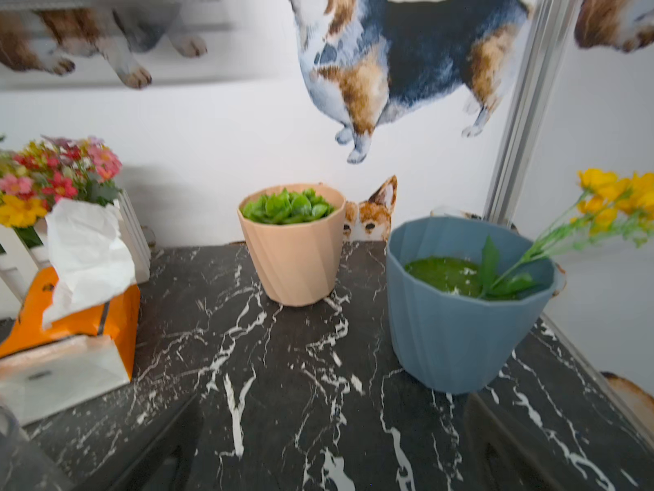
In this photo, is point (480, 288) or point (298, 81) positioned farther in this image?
point (298, 81)

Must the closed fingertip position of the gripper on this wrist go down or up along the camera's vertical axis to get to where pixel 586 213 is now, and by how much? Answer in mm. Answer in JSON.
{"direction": "up", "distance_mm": 77}

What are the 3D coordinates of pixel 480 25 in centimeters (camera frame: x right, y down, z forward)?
(22.1, -29.3, 39.1)

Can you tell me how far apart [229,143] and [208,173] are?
67 millimetres

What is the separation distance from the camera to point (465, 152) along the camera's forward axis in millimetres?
473

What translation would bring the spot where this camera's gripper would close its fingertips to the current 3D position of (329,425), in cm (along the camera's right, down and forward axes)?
(-0.1, 10.0, 15.2)

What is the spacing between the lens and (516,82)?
1.381 ft

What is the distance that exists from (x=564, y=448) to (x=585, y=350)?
0.616 feet

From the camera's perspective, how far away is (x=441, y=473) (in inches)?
8.31

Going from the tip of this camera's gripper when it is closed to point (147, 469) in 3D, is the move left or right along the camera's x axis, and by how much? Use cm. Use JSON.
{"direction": "left", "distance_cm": 4.5}

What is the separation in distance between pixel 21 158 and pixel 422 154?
1.865ft

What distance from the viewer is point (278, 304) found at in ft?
1.257

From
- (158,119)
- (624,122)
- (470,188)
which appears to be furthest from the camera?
(470,188)

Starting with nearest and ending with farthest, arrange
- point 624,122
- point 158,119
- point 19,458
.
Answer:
1. point 19,458
2. point 624,122
3. point 158,119

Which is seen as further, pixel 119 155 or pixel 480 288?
pixel 119 155

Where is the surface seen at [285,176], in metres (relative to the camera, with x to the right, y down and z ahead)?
(-0.075, -0.116, 0.505)

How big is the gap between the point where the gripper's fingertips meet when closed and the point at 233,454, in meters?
0.195

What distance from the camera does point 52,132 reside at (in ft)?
1.566

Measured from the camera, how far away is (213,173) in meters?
0.505

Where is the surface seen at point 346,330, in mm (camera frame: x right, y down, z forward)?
(24, 98, 337)

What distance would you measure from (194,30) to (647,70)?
0.549m

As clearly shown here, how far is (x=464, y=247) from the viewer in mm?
303

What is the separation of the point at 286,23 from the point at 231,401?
1.522 ft

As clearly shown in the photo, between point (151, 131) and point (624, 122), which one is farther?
point (151, 131)

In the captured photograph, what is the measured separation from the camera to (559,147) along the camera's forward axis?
0.383m

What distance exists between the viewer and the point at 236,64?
0.429 meters

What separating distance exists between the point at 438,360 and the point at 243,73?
1.499 feet
